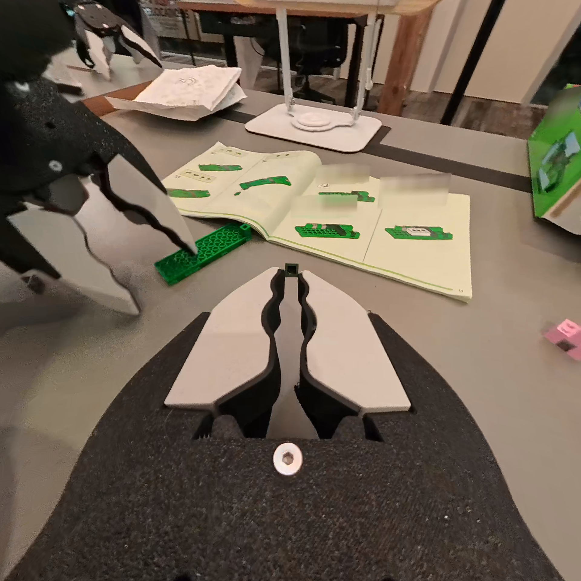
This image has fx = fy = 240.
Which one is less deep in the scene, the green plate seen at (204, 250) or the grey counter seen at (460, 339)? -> The grey counter is closer.
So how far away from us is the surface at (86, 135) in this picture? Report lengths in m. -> Its depth is about 0.159 m.
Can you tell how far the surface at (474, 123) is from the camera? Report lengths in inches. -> Close to 89.6 in.
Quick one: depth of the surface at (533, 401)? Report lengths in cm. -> Its depth is about 16.4 cm.
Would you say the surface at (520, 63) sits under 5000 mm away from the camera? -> yes
